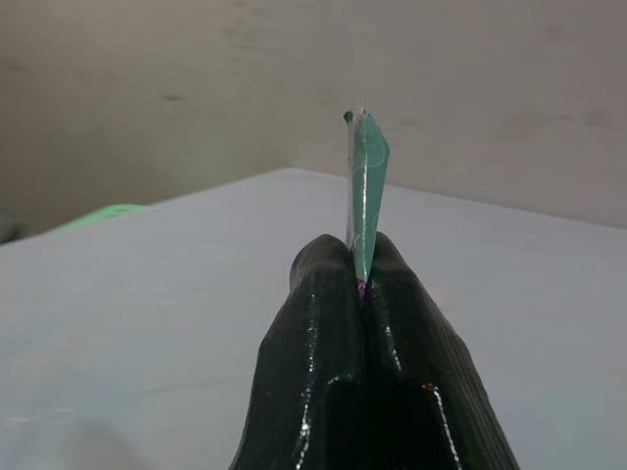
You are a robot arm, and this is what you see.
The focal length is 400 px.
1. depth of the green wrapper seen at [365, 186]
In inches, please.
I'd estimate 3.3 in.
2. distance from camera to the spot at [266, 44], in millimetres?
Close to 825 mm.
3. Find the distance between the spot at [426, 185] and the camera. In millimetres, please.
Approximately 818 mm.
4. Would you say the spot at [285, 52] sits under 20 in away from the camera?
No.
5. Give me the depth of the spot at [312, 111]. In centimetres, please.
Approximately 82.3 cm.
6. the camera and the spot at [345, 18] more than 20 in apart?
Yes.
